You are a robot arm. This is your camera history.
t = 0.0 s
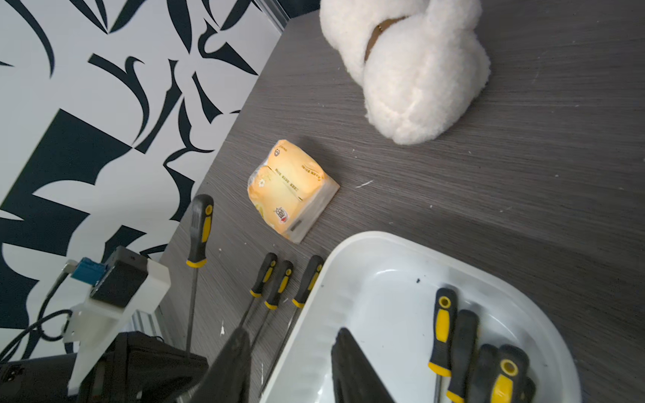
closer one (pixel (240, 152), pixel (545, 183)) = Pixel (545, 183)
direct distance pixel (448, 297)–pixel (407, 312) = 1.7 inches
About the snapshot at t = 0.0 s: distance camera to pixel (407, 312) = 9.6 inches
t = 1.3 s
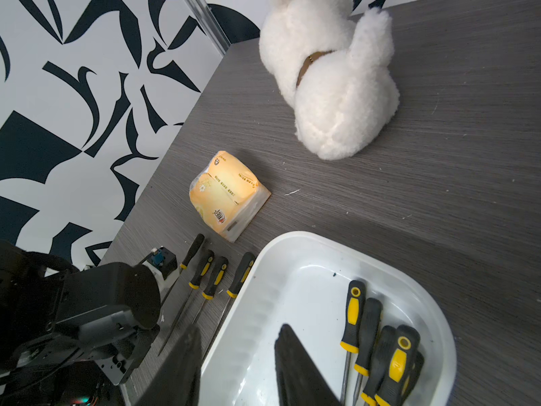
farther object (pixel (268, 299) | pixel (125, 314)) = Pixel (268, 299)
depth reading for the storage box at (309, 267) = 10.7 inches
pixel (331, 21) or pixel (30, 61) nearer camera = Pixel (331, 21)
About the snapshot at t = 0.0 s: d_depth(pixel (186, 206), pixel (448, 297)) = 17.0 inches
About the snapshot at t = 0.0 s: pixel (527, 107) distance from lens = 10.2 inches
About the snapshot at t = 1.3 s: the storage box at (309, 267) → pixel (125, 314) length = 7.5 inches
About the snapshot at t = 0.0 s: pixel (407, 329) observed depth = 9.4 inches
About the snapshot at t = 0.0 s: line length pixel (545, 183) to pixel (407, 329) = 6.4 inches
